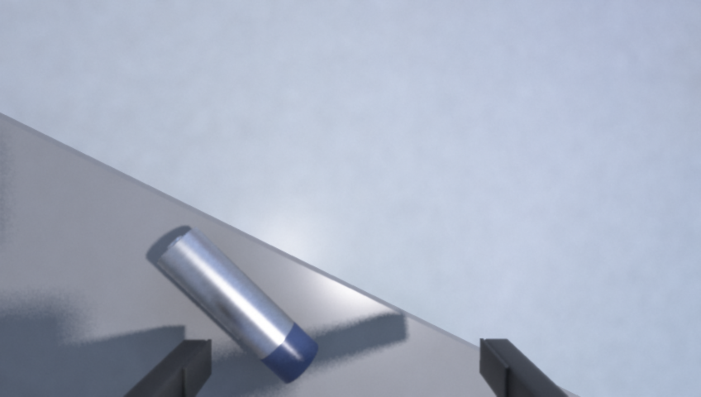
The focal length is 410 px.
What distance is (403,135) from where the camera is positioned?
34.28 inches

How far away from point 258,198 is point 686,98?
1.16 metres

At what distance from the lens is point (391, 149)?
86.0 cm

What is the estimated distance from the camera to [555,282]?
94.2 centimetres

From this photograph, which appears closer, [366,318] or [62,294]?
[62,294]

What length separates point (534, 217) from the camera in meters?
0.94

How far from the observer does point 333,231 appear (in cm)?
80.9

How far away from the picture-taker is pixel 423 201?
0.87 m

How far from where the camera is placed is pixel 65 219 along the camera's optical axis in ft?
0.49

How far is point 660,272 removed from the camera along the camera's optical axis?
3.386ft

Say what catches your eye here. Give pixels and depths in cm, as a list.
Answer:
- battery (239, 304): 14.5 cm

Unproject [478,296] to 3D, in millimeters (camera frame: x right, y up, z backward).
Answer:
(273, -209, -884)

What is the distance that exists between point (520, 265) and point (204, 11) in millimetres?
835

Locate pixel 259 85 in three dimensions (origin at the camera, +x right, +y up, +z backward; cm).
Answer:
(-17.6, 21.7, -79.5)

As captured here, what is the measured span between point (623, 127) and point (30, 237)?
1.22 metres

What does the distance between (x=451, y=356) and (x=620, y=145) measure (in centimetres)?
107.5

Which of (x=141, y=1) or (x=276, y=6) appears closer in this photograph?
(x=141, y=1)

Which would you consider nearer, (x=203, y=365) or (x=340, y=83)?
(x=203, y=365)
